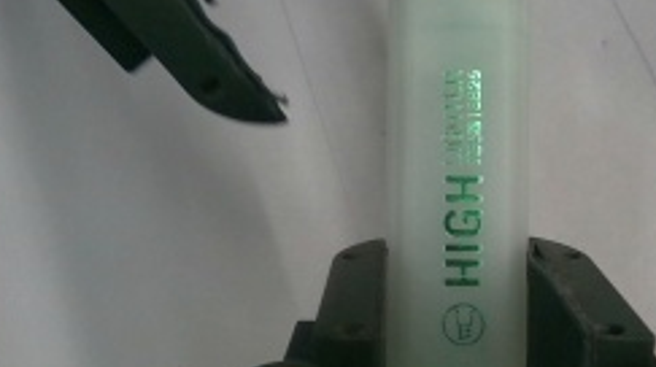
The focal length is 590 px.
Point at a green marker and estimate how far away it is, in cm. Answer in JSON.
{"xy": [457, 109], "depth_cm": 8.4}
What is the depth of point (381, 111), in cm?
16.7
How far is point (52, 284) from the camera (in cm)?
16.2
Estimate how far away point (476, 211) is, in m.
0.084
